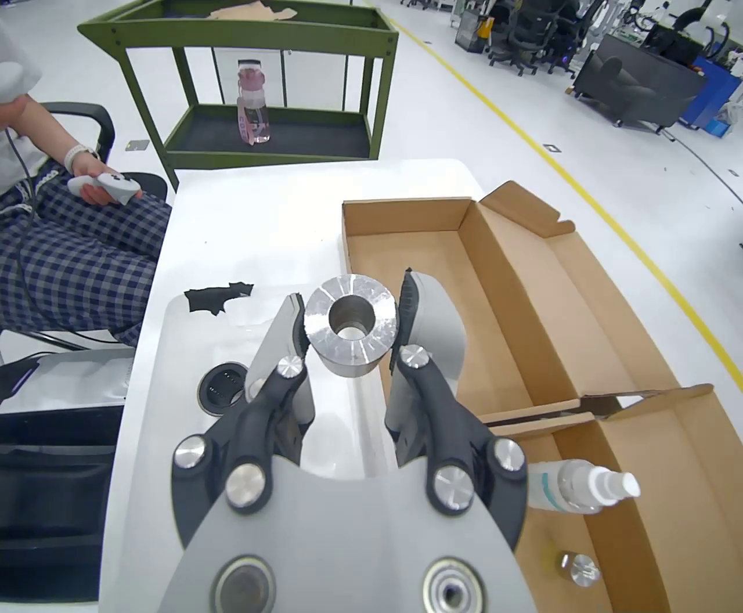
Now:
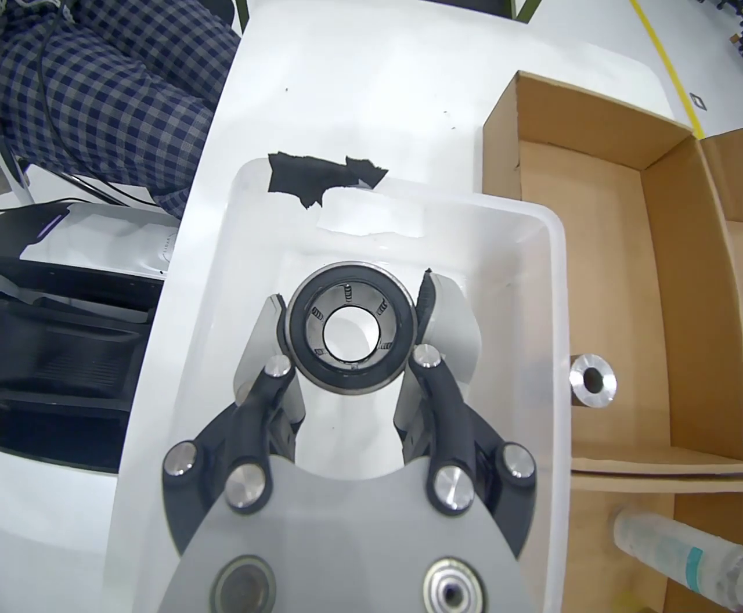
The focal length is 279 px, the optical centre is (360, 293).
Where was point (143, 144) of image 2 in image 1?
[104, 297]
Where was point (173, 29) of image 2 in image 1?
[119, 213]
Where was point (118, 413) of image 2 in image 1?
[93, 548]
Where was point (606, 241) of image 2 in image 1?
[441, 282]
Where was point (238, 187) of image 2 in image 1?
[168, 313]
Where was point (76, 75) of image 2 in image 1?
[48, 258]
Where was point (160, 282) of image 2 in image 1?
[122, 406]
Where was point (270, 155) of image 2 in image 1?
[185, 292]
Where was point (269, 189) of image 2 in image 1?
[190, 310]
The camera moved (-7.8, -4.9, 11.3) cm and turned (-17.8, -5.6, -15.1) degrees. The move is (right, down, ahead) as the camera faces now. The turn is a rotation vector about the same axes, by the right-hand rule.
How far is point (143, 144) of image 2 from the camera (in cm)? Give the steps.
In image 1: (104, 297)
Lens distortion: too large to triangulate
Depth by eye ≈ 32.2 cm
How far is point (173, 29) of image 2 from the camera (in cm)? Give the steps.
In image 1: (119, 213)
Lens distortion: too large to triangulate
Depth by eye ≈ 36.0 cm
